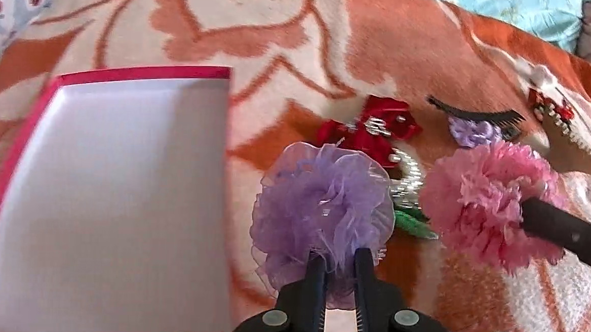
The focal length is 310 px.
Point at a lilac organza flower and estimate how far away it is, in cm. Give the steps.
Pixel: (323, 200)
Edges: (254, 206), (386, 240)
Span in pixels = sqrt((386 - 254)**2 + (240 - 206)**2) = 136 px
Real span ~ 5.6 cm
Depth = focal length * real span / span in pixels = 310 * 5.6 / 136 = 12.8 cm
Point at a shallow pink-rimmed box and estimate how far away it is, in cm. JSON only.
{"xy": [101, 257], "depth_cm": 16.7}
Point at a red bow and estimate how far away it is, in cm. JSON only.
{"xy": [385, 118], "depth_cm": 33.5}
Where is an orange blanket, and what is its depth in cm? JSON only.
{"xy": [309, 42], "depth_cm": 39.8}
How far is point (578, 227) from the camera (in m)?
0.13
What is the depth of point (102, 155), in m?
0.22
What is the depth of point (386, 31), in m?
0.45
